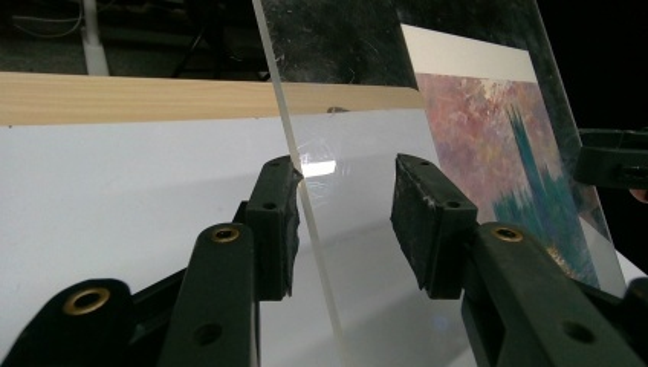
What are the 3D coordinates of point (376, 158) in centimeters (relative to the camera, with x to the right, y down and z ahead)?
(2.1, -1.0, 13.3)

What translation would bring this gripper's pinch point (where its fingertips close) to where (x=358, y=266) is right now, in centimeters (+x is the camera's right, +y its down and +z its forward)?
(0.2, 2.6, 0.2)

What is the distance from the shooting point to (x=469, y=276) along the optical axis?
0.078 m

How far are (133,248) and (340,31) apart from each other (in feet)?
0.604

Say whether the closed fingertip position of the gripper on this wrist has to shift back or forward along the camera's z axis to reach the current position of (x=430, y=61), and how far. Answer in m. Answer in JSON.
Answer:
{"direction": "forward", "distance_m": 0.058}

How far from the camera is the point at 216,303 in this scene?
55mm

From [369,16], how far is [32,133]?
25.8 cm

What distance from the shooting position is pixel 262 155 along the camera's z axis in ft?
1.049

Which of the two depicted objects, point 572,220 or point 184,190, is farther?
point 184,190

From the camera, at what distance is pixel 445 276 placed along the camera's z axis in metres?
0.083

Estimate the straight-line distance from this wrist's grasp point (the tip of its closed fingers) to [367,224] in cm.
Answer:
1.6

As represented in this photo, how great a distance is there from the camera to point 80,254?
7.79 inches

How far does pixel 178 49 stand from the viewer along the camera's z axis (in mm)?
1616

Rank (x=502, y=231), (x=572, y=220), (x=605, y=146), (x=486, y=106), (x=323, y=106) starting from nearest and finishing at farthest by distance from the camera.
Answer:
1. (x=502, y=231)
2. (x=323, y=106)
3. (x=486, y=106)
4. (x=572, y=220)
5. (x=605, y=146)

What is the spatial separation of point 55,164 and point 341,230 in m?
0.232

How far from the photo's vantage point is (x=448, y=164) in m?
0.168

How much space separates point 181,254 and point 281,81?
15.9 cm

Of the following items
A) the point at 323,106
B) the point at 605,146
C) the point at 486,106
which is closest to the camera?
the point at 323,106

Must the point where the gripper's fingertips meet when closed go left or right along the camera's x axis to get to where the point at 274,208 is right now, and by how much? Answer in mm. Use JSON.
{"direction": "left", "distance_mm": 22}

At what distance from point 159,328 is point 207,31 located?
1119mm

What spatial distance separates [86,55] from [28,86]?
1.302m

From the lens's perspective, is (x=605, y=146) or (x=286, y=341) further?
(x=605, y=146)

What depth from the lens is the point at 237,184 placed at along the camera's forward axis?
0.929ft

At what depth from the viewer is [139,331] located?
58 mm

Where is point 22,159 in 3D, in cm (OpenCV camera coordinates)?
(-20.7, -1.6, 22.6)

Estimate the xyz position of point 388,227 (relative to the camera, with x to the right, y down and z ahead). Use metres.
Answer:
(0.024, 0.016, 0.125)

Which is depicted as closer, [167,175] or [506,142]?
[506,142]
